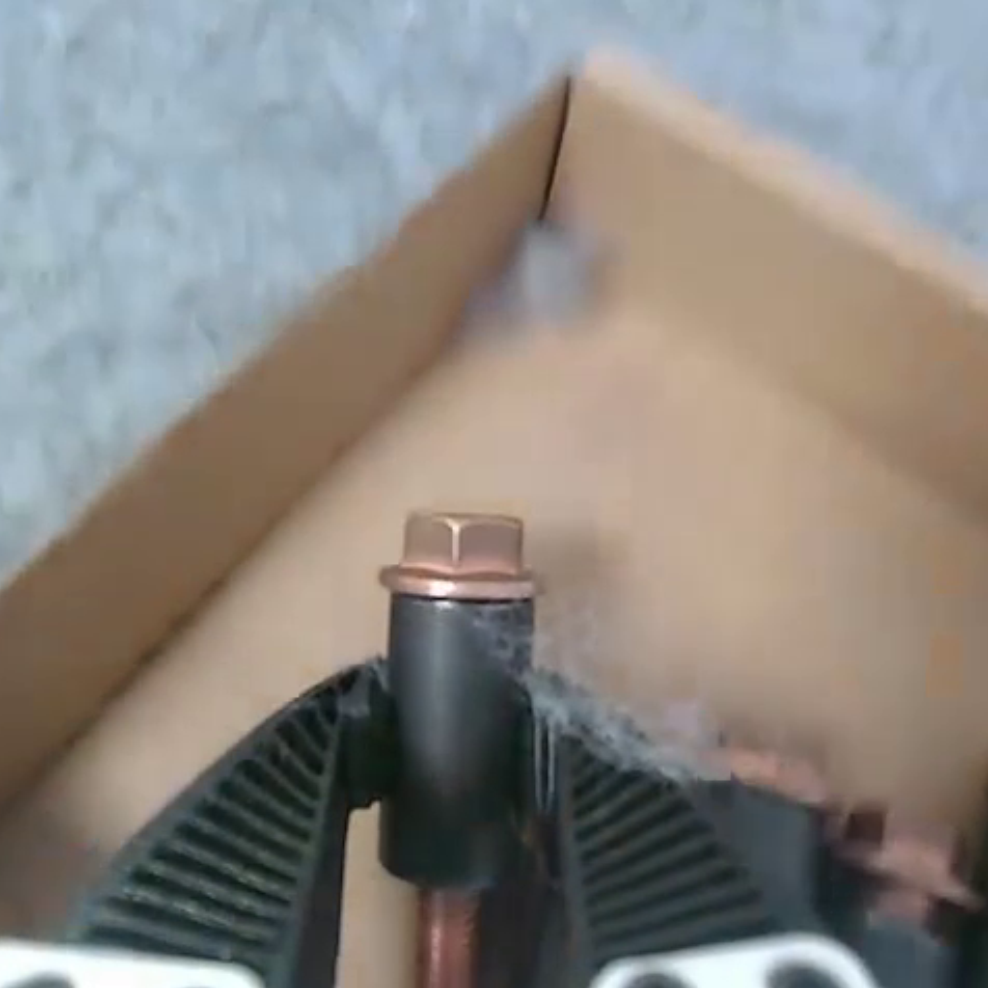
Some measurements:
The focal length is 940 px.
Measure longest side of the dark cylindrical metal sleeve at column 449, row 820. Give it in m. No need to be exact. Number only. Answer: 0.04
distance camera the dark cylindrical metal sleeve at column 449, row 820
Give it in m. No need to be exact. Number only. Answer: 0.11
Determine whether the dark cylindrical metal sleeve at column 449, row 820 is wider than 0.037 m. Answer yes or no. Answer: no
